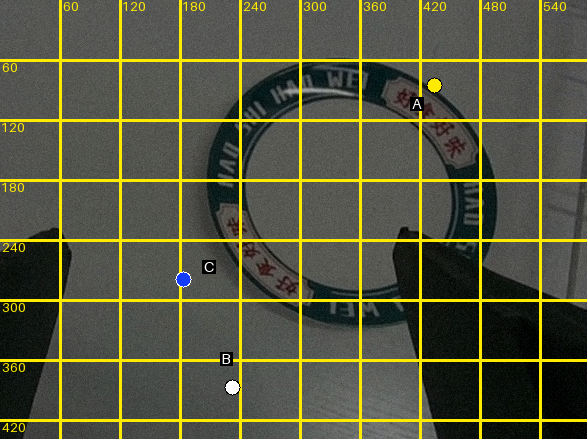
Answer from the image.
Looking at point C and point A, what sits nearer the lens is point C.
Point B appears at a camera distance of 12.3 inches.
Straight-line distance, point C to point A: 8.8 inches.
